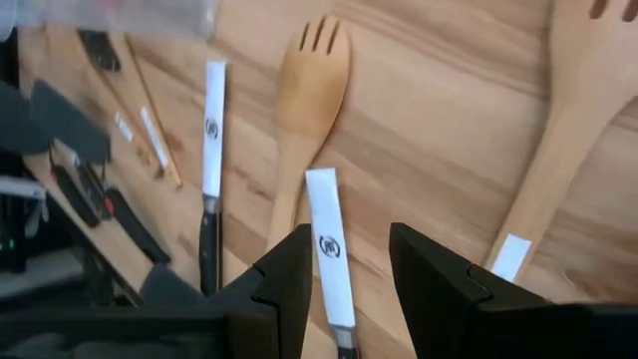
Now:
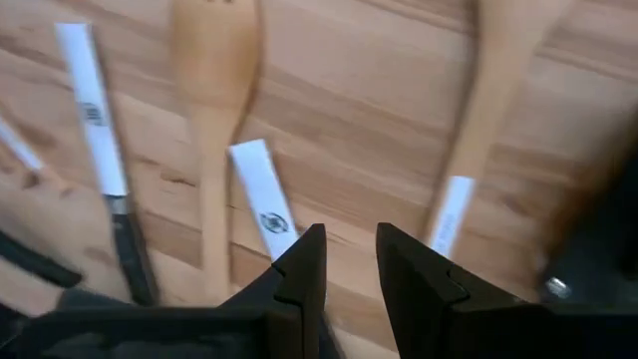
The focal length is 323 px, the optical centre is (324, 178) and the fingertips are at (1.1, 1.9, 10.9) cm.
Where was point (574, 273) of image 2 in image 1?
out of view
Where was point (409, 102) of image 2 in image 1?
[474, 154]
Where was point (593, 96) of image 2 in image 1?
out of view
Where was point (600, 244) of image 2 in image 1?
out of view
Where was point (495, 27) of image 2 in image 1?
[566, 92]
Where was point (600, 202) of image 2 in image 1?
out of view
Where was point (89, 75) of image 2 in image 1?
[217, 99]
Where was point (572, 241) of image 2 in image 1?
out of view
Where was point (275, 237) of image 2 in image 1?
[327, 260]
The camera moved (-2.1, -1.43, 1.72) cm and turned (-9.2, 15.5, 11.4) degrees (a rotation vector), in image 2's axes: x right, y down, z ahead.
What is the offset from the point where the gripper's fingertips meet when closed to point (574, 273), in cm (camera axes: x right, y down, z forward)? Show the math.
In image 1: out of view, so can't triangulate
Depth by eye ≈ 17.5 cm
Right of the camera ≈ 13.8 cm
Down from the camera ≈ 5.3 cm
From the fingertips = (right, down, depth) - fingertips = (13.8, 5.3, 17.5) - (1.1, 1.9, 10.9) = (12.7, 3.4, 6.6) cm
Between the fingers? no
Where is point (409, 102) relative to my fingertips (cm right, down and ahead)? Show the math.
In image 1: (474, 154)
Lens distortion: small
With the camera's turn undone = (474, 154) rotated by (9.2, -15.5, -11.4) degrees = (369, 85)
Disparity in x = 369 - 409 = -40 px
Pixels from centre = 369 - 324 = 45 px
Depth = (focal length × move right - pixels from centre × move ahead) / disparity = (323 × (-2.1) - 45 × 1.72) / (-40) = (-678.3 - 77.4) / (-40) = -755.7 / (-40) = 18.9 cm
Right of the camera = (x - centre x) × depth / focal length = (409 - 324) × 18.9 / 323 = 5.0 cm
Down from the camera = (y - centre y) × depth / focal length = (102 - 178) × 18.9 / 323 = -4.4 cm
From the fingertips = (right, down, depth) - fingertips = (5.0, -4.4, 18.9) - (1.1, 1.9, 10.9) = (3.9, -6.3, 8.0) cm
Between the fingers? no
